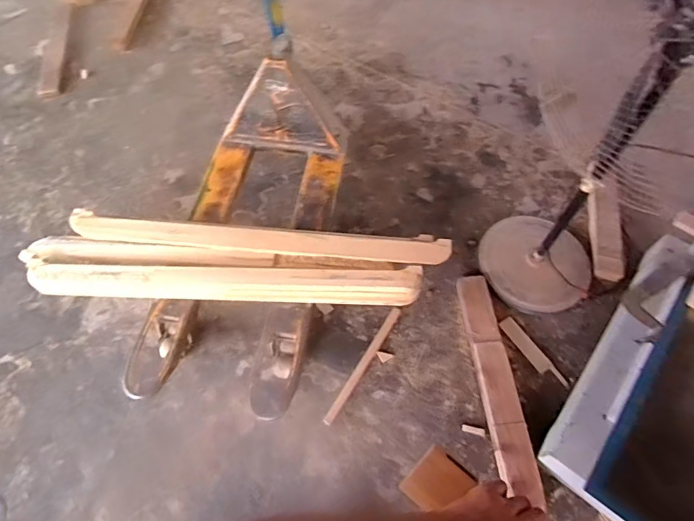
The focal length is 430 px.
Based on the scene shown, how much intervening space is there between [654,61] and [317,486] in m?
1.452

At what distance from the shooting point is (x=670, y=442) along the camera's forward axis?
1.971ft

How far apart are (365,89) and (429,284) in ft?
3.833

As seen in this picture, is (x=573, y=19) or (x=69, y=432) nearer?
(x=69, y=432)

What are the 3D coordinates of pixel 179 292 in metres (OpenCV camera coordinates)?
(-0.602, 0.114, 1.559)

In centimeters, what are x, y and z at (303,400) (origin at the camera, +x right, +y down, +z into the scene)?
(-15.5, 49.8, 154.6)

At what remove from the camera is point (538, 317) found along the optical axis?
1.657 m

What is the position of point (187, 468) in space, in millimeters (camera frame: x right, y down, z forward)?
(-548, 712, 1489)

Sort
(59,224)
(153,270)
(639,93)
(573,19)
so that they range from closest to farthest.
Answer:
1. (639,93)
2. (153,270)
3. (573,19)
4. (59,224)

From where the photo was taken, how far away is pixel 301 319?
1448mm

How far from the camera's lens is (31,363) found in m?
1.636

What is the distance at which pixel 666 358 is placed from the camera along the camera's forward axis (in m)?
0.665

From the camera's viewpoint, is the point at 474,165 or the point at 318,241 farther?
the point at 474,165

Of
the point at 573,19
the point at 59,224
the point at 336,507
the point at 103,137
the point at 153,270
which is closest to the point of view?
the point at 336,507

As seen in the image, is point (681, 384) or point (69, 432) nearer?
point (681, 384)

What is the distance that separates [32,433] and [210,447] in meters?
0.622

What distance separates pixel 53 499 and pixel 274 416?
0.812 meters

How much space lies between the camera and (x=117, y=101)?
234.6 cm

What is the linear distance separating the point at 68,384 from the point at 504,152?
2.096 meters

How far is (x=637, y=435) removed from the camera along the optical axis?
0.612m

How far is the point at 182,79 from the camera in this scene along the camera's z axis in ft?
7.662

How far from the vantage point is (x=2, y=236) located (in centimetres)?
186.5

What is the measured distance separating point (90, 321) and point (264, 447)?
33.32 inches
